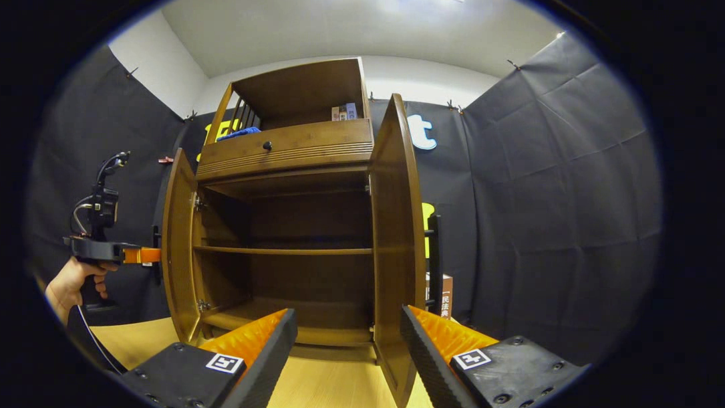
the spot at column 265, row 116 camera range: 1.008 m
the spot at column 488, row 303 distance from lens: 0.904 m
the spot at column 456, row 88 camera range: 1.617 m
farthest of the spot at column 409, row 79 and the spot at column 507, row 112: the spot at column 409, row 79
far object the spot at column 324, row 178 vs the spot at column 256, row 277: the spot at column 256, row 277
